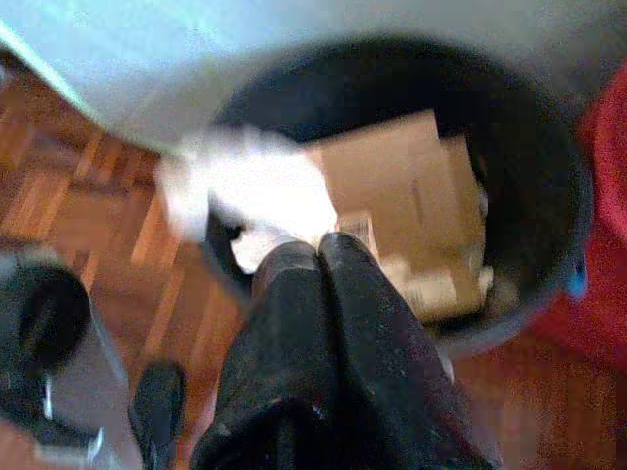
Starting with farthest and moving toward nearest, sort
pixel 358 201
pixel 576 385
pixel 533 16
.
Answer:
pixel 576 385 > pixel 358 201 > pixel 533 16

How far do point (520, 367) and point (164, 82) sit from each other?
0.654 meters

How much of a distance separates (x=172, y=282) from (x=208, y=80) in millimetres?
332

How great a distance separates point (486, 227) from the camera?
428mm

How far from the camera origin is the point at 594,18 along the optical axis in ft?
1.097

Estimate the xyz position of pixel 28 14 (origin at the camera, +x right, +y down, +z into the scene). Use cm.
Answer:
(-34.5, -26.7, 48.5)

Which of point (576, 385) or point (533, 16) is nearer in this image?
point (533, 16)

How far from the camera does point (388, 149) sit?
0.434 meters

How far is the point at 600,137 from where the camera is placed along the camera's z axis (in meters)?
0.324

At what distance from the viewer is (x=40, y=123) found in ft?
2.819

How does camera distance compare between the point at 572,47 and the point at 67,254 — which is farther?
the point at 67,254

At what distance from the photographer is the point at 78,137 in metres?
0.820

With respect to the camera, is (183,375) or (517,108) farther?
(183,375)

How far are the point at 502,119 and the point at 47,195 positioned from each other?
820mm

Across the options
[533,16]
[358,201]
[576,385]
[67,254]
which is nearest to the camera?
[533,16]

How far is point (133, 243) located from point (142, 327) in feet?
0.490

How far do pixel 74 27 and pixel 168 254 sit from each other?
354mm

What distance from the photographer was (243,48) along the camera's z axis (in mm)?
464

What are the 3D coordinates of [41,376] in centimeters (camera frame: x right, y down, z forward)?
(-19.9, 10.4, 29.5)

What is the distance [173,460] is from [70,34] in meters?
0.581

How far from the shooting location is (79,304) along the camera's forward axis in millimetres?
329

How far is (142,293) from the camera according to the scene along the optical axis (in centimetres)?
67.8

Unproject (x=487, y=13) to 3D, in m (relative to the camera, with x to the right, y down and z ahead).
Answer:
(0.151, -0.192, 0.347)
